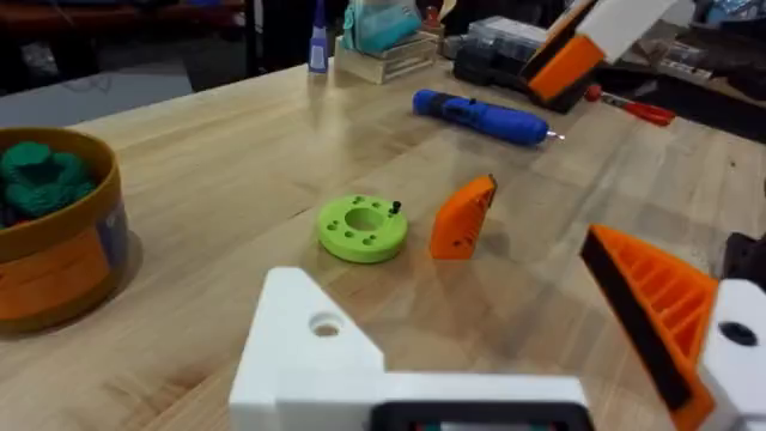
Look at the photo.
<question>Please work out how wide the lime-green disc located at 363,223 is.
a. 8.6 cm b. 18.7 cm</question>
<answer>a</answer>
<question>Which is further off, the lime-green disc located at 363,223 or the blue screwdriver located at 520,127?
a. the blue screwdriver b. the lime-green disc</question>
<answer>a</answer>
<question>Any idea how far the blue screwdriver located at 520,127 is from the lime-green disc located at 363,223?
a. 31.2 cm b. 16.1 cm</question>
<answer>a</answer>
